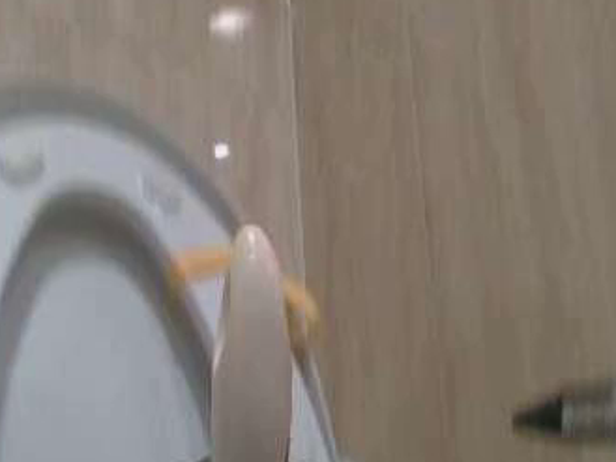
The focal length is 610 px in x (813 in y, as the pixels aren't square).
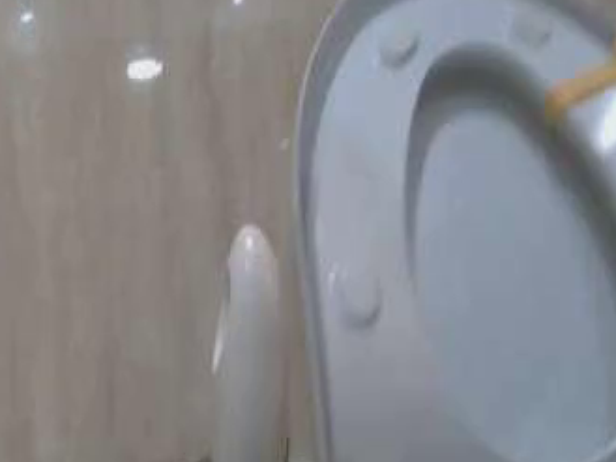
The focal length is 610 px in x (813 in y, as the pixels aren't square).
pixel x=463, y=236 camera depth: 620 mm
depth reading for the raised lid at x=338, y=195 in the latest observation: 559 mm
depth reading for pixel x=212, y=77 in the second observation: 843 mm
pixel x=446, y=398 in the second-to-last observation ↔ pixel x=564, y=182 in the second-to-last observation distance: 243 mm
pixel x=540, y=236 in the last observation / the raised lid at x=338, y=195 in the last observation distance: 211 mm
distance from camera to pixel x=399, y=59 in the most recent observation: 622 mm
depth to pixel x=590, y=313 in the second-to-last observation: 688 mm
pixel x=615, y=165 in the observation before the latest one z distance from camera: 701 mm
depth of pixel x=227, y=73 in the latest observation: 851 mm
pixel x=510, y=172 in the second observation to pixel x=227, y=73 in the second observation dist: 396 mm
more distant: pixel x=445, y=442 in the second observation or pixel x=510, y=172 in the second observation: pixel x=510, y=172 in the second observation
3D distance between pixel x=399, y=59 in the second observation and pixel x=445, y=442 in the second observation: 283 mm
